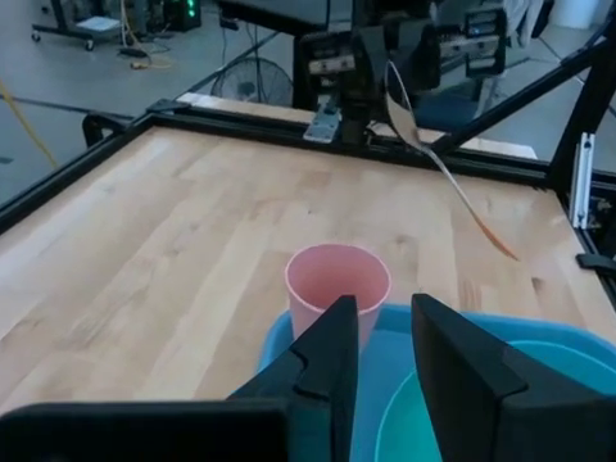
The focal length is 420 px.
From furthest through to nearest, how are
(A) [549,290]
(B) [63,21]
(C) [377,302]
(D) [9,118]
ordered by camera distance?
1. (B) [63,21]
2. (D) [9,118]
3. (A) [549,290]
4. (C) [377,302]

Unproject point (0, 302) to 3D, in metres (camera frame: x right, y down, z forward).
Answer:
(-0.291, 0.068, 0.417)

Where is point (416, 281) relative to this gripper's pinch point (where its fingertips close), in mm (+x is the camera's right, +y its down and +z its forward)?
(106, 38, 361)

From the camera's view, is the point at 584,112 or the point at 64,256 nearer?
the point at 64,256

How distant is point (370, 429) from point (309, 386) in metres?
0.299

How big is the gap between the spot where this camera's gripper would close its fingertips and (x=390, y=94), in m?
0.273

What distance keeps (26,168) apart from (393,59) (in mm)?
2341

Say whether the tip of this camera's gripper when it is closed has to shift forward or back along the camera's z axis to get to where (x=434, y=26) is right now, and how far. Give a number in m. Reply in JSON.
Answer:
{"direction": "forward", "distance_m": 0.228}

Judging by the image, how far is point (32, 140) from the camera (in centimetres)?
229.3

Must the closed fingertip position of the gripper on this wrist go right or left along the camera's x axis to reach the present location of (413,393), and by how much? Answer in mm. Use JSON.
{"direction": "right", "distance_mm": 65}

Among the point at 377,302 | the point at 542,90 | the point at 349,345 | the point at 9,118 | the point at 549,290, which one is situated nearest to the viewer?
the point at 349,345

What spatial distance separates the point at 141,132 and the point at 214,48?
3750mm

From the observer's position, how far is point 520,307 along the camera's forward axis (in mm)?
442

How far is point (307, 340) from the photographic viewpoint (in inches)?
3.08

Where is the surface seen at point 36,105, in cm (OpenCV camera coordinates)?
(-172.2, -79.7, 278.6)

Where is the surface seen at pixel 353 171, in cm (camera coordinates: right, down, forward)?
(7.5, -9.7, 67.3)

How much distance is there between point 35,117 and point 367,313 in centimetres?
299.6

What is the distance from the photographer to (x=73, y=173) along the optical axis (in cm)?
60.0

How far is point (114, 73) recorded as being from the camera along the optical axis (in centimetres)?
333.3

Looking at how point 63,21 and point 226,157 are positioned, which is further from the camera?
point 63,21

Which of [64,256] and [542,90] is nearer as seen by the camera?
[64,256]

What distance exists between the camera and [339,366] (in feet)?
0.224

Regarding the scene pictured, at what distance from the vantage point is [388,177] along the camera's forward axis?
0.661 meters

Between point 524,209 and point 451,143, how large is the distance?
0.513 feet

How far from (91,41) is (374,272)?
4.394m

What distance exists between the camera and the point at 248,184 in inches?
24.40

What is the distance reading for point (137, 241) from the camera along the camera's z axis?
500 mm
